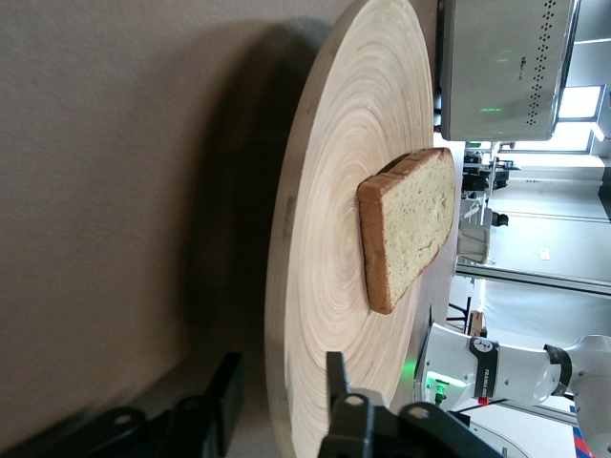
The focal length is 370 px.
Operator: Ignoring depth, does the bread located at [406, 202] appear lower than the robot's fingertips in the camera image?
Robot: No.
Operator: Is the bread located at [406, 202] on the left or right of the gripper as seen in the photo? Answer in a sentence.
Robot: From the hand's current position, the bread located at [406, 202] is to the right.
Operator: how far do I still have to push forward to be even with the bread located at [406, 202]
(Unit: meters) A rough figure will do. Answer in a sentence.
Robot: The forward offset of the bread located at [406, 202] from the gripper's fingertips along the gripper's axis is 0.14m.
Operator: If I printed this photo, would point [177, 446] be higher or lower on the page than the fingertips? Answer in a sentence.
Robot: In the photo, point [177, 446] appears lower than the fingertips.
